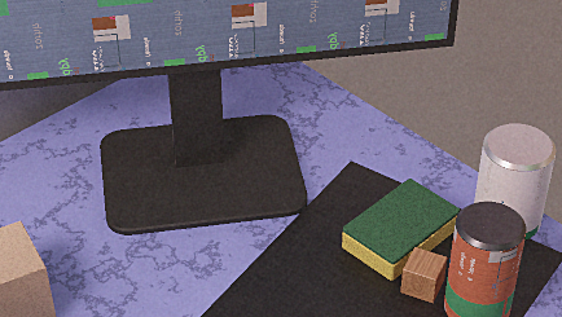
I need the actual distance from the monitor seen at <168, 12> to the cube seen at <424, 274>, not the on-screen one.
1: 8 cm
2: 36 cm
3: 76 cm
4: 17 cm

2

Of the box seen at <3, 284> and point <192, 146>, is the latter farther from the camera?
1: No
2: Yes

2

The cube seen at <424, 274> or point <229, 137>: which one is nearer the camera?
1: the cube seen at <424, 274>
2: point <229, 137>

1

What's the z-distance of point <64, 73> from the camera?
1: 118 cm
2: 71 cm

1

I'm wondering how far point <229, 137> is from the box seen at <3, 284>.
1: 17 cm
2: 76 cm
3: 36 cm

3

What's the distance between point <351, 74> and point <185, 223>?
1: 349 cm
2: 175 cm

2

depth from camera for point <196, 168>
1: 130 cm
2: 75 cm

1

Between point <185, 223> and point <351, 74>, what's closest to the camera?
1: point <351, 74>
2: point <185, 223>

2

